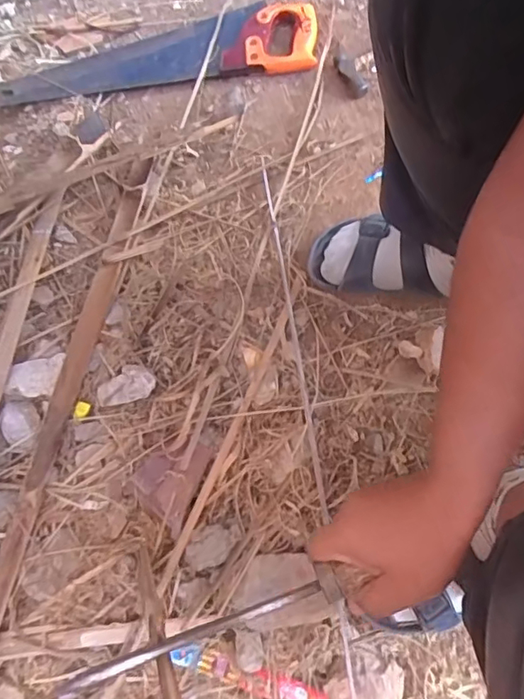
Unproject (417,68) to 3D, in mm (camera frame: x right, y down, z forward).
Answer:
(104, -187, 318)

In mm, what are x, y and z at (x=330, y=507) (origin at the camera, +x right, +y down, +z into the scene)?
(75, 166, 574)

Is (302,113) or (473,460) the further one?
(302,113)

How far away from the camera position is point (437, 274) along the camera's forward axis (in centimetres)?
60.4

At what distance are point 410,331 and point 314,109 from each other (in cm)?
37.3

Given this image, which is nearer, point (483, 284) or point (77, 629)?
point (483, 284)

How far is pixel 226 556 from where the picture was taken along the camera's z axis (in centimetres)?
58.6

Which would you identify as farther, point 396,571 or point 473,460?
point 396,571

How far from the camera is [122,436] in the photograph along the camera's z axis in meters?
0.649

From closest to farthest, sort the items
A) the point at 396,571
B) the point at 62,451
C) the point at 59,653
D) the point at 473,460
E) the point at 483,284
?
1. the point at 483,284
2. the point at 473,460
3. the point at 396,571
4. the point at 59,653
5. the point at 62,451

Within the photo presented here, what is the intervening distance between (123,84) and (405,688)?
879 mm

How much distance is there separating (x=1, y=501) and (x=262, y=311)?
37.8 cm

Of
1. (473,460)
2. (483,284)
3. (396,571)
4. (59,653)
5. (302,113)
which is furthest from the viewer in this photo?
(302,113)

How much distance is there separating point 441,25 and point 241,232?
0.419 m

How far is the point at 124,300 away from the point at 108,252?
0.227ft

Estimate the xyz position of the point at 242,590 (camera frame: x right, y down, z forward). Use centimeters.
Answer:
(-1.9, 24.2, 55.8)

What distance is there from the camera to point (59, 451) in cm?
63.6

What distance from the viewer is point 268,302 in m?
0.683

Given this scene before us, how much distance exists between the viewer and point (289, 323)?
66.2cm

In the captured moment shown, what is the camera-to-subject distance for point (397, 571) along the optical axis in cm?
37.9

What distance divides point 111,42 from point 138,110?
138 mm

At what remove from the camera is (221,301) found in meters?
0.677

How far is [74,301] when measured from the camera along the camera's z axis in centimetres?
70.5
